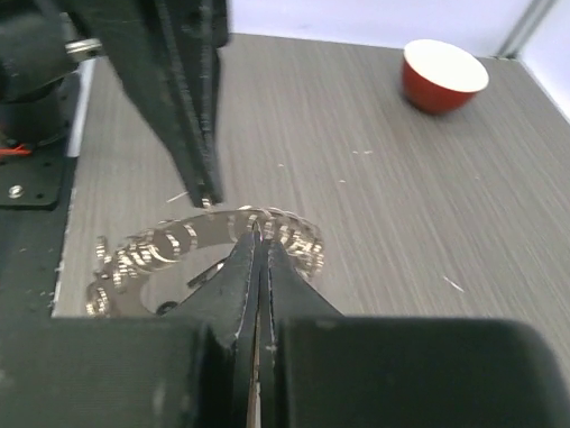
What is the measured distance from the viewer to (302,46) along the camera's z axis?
65.8 cm

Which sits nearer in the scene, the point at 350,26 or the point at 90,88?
the point at 90,88

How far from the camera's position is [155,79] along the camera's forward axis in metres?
0.17

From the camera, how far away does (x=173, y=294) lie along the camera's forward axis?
0.38 meters

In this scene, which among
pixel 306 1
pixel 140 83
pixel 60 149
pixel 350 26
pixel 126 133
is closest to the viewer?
pixel 140 83

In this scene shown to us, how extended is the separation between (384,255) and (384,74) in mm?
329

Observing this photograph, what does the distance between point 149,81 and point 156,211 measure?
0.891ft

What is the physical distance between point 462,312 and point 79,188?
1.287 ft

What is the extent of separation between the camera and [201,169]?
7.46 inches

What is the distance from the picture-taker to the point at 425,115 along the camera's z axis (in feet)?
2.04

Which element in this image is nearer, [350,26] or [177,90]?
[177,90]

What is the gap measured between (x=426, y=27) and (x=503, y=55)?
183mm

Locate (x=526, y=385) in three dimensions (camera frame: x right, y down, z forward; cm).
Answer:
(1.7, 1.2, 3.3)

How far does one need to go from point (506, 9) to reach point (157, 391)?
906mm

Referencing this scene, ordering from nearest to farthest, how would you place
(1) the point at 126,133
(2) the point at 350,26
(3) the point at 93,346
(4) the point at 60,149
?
(3) the point at 93,346 → (4) the point at 60,149 → (1) the point at 126,133 → (2) the point at 350,26

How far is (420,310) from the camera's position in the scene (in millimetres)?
425

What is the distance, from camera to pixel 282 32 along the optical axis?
2.353 ft

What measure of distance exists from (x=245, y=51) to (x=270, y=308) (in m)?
0.59

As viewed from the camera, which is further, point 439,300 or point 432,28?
point 432,28

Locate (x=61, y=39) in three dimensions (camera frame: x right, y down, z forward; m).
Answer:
(-0.187, -0.145, 0.352)

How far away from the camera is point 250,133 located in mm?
521

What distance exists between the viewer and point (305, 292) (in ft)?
0.32

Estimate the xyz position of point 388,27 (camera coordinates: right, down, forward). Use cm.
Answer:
(17.8, -32.0, 74.7)
